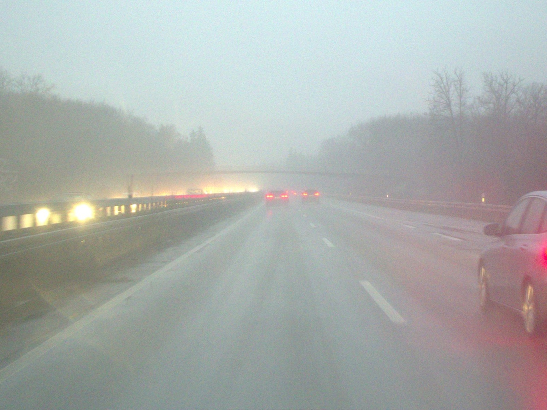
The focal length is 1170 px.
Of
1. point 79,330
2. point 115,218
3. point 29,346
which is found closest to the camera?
point 29,346

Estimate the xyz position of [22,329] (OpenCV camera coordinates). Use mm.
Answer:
(-2704, 1335, 12681)

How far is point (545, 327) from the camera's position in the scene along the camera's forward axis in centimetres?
1017

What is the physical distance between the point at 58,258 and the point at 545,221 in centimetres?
909

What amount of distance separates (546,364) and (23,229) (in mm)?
11706

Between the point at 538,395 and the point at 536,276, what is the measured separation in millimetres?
1716

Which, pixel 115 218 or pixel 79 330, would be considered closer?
pixel 79 330

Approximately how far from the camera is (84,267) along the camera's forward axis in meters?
18.2

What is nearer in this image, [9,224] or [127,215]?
[9,224]

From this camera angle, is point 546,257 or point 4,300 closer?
point 546,257

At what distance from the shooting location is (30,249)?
1753cm

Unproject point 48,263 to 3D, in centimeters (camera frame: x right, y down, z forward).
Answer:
(-324, 83, 1688)

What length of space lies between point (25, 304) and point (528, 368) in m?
6.29

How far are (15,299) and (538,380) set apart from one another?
627 cm

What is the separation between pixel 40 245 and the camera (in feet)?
57.5

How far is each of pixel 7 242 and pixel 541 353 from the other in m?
10.4

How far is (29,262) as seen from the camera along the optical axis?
1700 centimetres

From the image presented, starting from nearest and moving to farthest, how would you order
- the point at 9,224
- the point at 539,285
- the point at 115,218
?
the point at 539,285, the point at 9,224, the point at 115,218

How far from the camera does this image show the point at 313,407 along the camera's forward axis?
26.4 ft

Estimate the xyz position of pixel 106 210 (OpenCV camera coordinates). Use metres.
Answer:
(-4.03, 0.12, 28.35)

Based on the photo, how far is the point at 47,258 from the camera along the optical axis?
1707 centimetres

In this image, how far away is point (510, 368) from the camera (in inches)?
393

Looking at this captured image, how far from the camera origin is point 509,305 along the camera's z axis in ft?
43.9
